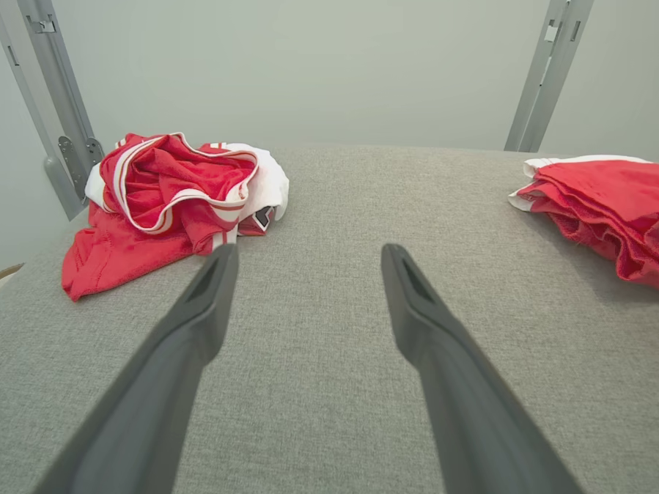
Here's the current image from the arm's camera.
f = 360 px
Query: Please report the distance between the lens and the point at column 111, row 312.
Result: 24.3 centimeters
Query: What depth does the camera see the point at column 138, row 9 at?
Result: 65.4 centimeters
Query: Find how much deeper the point at column 81, row 377 is than the point at column 361, row 485 in this image.
Result: 2.9 centimeters
